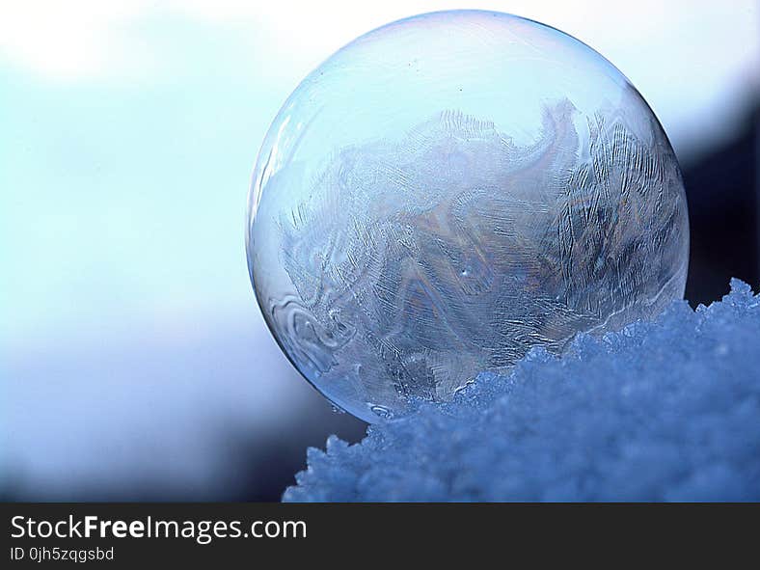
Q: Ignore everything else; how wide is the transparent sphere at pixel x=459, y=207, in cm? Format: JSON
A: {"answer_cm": 4.4}
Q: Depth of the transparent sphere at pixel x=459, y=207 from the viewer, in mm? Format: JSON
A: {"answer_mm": 147}
